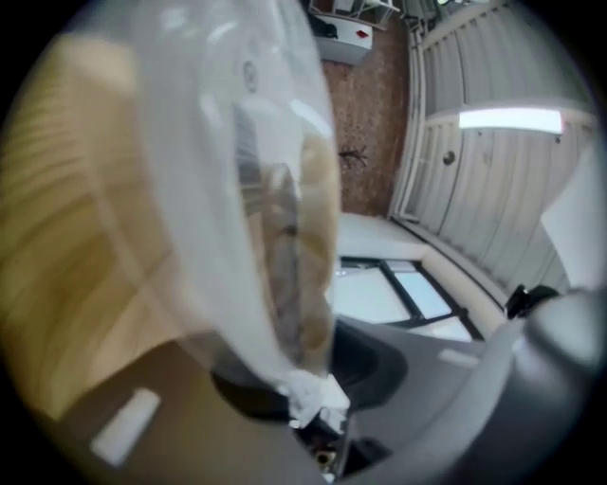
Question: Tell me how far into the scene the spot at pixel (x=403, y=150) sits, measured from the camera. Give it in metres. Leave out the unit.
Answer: 1.92

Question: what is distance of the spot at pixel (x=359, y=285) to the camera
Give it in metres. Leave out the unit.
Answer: 1.38

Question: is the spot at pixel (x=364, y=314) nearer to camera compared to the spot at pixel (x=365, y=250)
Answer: Yes.

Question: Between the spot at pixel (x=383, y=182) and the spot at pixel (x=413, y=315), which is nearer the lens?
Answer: spot at pixel (x=413, y=315)

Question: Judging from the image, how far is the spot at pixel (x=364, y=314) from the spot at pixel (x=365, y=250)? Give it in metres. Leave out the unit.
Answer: 0.76

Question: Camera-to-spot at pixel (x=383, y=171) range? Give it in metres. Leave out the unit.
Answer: 2.15

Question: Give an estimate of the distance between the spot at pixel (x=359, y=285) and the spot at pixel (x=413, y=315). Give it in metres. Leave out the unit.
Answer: 0.58

